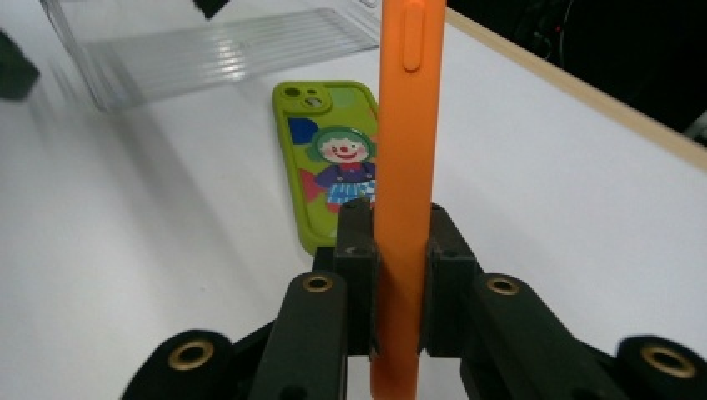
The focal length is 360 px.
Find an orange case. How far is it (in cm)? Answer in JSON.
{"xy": [406, 157], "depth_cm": 7.3}
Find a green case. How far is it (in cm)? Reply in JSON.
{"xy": [322, 142], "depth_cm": 23.5}
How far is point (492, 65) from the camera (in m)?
0.371
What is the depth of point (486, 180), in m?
0.250
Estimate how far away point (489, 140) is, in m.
0.282
